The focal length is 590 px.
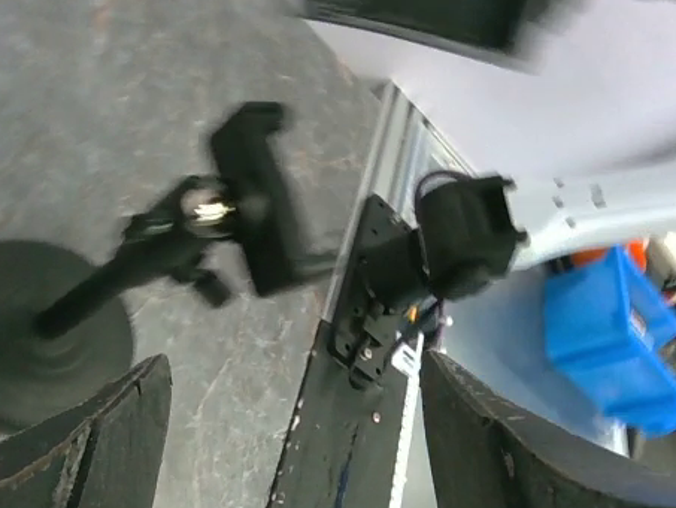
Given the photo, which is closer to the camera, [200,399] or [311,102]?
[200,399]

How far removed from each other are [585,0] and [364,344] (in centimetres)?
43.3

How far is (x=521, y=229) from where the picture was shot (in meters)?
0.453

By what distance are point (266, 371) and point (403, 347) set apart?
17.6 cm

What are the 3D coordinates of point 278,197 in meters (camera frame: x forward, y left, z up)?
(0.218, 0.022, 0.021)

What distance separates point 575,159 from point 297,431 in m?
0.548

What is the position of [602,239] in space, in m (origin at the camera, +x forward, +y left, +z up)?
(0.471, -0.206, 0.010)

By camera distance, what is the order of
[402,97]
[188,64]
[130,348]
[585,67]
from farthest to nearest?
1. [402,97]
2. [585,67]
3. [188,64]
4. [130,348]

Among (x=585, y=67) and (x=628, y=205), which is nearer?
(x=628, y=205)

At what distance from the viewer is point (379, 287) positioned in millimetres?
526

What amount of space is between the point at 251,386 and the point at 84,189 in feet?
0.580

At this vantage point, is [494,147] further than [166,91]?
Yes

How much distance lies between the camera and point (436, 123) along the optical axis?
0.786 m

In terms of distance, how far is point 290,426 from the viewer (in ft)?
1.402

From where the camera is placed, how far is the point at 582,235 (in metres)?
0.460

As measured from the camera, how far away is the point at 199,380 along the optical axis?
38.6 centimetres

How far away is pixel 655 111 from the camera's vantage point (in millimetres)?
710

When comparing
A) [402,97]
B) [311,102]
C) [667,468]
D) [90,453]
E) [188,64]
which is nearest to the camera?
[90,453]

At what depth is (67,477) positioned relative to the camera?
0.079 metres

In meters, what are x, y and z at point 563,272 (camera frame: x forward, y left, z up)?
(0.876, -0.329, -0.028)

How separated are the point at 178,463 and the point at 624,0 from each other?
0.617 meters

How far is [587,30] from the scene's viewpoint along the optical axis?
66.0 centimetres

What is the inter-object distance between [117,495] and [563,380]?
778 mm
